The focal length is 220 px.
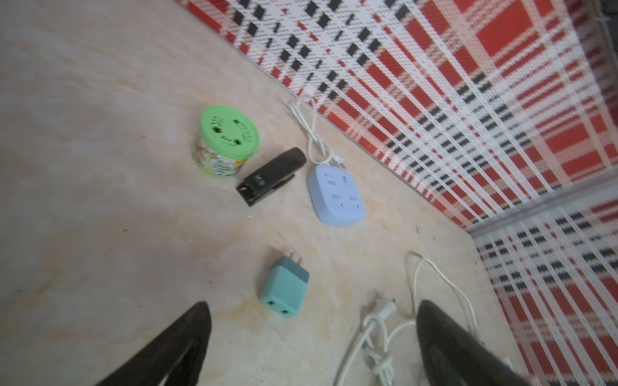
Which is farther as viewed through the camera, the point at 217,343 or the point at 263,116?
the point at 263,116

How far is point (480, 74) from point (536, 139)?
0.870 feet

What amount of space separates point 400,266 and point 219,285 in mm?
340

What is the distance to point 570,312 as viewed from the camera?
0.576 meters

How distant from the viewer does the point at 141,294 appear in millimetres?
178

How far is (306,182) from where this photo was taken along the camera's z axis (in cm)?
37.4

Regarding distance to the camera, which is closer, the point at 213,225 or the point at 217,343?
the point at 217,343

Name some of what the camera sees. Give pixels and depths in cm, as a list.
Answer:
- stapler (272, 175): 27.7 cm
- counter (100, 167): 20.2 cm

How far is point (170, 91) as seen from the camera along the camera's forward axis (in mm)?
291

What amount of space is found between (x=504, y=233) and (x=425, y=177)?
0.365 m

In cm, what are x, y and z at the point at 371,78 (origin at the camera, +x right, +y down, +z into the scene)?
(13.5, -24.8, 51.1)

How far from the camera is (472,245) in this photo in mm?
747

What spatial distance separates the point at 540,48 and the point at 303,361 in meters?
0.666

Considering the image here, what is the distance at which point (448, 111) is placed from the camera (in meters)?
0.552

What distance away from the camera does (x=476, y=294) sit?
1.883 feet

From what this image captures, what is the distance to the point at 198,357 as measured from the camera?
0.085 meters

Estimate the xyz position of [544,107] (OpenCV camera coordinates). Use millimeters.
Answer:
(545, -184, 513)
